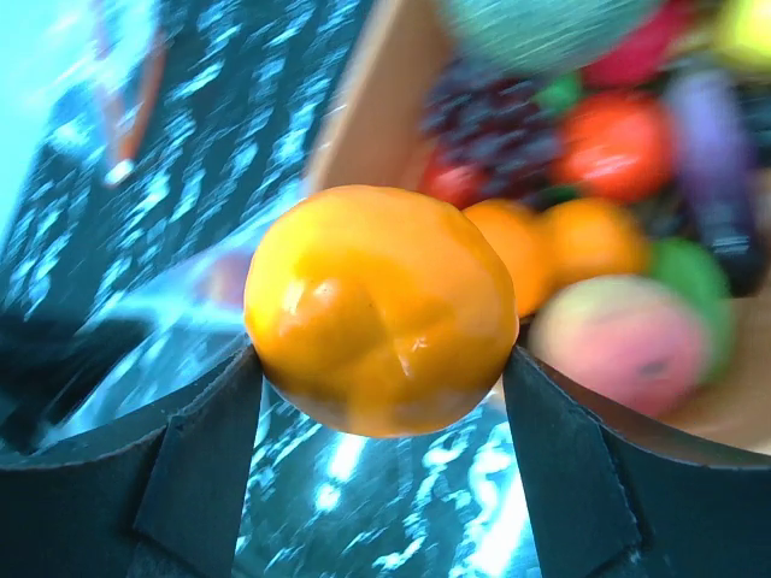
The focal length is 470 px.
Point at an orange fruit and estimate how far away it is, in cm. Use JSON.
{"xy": [381, 316], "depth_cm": 11.9}
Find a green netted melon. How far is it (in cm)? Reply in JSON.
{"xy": [531, 36], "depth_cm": 24.0}
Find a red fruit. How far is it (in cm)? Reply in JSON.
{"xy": [451, 183], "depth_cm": 33.3}
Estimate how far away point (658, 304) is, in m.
0.23
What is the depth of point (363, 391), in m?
0.12
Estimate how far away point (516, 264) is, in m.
0.26
